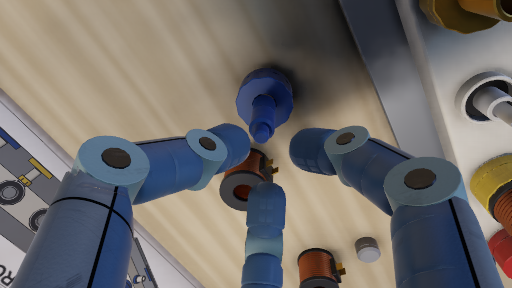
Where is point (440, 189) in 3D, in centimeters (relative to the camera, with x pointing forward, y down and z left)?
(7.0, 1.1, -4.3)

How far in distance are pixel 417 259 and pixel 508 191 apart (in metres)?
0.15

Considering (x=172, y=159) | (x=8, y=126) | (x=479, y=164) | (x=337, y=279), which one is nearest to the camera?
(x=172, y=159)

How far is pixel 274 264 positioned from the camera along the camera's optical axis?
127mm

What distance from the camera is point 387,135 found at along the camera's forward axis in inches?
8.51

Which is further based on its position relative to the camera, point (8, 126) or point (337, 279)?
point (337, 279)

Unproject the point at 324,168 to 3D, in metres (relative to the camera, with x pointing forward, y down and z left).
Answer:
(0.113, 0.009, -0.025)

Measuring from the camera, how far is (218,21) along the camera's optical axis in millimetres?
184

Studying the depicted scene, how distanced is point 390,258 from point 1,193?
0.32 meters

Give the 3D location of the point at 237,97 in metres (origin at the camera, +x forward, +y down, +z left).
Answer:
(0.188, -0.029, 0.012)

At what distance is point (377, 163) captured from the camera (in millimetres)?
88

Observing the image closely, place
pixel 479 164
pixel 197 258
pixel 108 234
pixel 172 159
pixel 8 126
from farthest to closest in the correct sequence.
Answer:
pixel 197 258 → pixel 8 126 → pixel 479 164 → pixel 172 159 → pixel 108 234

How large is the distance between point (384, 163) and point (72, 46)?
0.20m

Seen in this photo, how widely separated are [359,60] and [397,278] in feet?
0.51

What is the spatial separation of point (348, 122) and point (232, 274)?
0.20m

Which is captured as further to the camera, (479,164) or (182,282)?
(182,282)

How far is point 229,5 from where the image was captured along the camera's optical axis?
179 millimetres

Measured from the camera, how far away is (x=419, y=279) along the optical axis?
0.186ft

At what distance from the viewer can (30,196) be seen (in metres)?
0.23

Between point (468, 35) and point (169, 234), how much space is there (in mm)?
269

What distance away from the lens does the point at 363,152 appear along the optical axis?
95 millimetres

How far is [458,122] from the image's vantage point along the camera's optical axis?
6.73 inches

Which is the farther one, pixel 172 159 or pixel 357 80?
pixel 357 80
